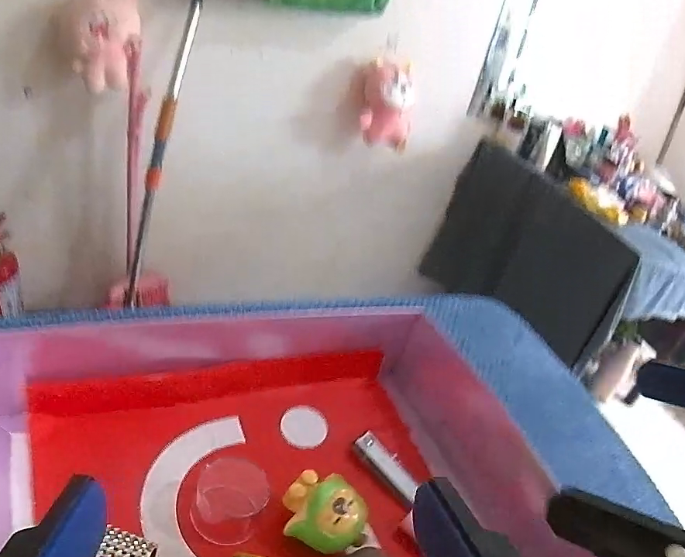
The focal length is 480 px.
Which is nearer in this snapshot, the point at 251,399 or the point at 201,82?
the point at 251,399

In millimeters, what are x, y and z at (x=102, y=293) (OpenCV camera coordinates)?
(-680, 29, 1248)

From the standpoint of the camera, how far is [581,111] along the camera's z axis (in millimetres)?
1633

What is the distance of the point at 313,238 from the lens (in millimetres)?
1450

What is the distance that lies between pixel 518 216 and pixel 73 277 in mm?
1281

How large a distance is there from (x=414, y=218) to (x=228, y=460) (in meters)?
1.395

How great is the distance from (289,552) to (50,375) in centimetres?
17.3

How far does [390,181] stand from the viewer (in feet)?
4.752

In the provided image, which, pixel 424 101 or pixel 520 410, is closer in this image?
pixel 520 410

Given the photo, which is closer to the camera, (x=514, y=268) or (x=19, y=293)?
(x=19, y=293)

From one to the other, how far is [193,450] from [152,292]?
1.075 m

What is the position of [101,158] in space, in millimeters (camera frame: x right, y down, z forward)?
(-568, -313, 1037)

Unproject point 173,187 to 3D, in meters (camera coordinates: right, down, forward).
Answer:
(-0.421, -0.245, 1.161)

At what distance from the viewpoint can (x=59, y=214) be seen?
3.482 feet

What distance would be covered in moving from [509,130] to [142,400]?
58.35 inches

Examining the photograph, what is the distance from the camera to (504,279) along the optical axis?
140.3 centimetres

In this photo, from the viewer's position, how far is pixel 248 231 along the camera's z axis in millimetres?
1337

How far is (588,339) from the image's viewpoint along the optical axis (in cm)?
113.2

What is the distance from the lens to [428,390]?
0.345 m

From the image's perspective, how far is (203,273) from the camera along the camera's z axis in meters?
1.351

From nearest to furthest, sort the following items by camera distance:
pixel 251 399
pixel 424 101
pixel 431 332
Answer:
pixel 251 399 < pixel 431 332 < pixel 424 101

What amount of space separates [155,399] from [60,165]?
97.7cm

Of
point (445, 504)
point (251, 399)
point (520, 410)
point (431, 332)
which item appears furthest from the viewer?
point (520, 410)
